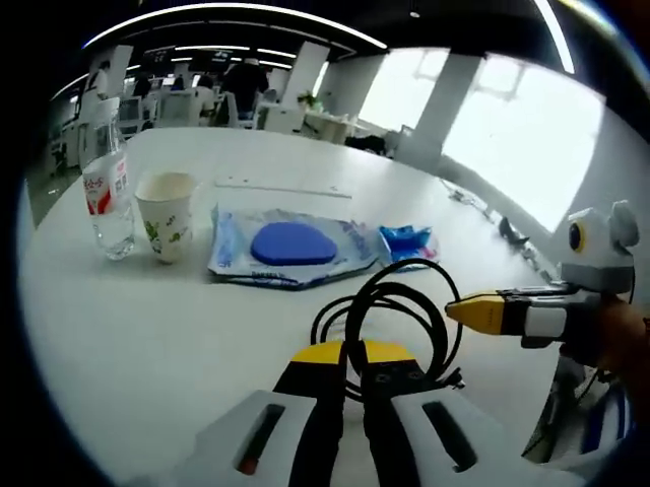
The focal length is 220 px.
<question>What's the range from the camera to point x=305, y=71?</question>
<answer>398.8 centimetres</answer>
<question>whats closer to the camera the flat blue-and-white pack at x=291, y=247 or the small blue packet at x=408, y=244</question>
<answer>the flat blue-and-white pack</answer>
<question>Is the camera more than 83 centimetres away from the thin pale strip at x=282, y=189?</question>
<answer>no</answer>
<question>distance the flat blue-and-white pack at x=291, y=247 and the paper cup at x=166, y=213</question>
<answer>15.2 centimetres</answer>
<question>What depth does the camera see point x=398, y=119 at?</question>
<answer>303.3 centimetres</answer>
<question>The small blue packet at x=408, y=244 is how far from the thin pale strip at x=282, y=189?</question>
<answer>25.5 centimetres</answer>
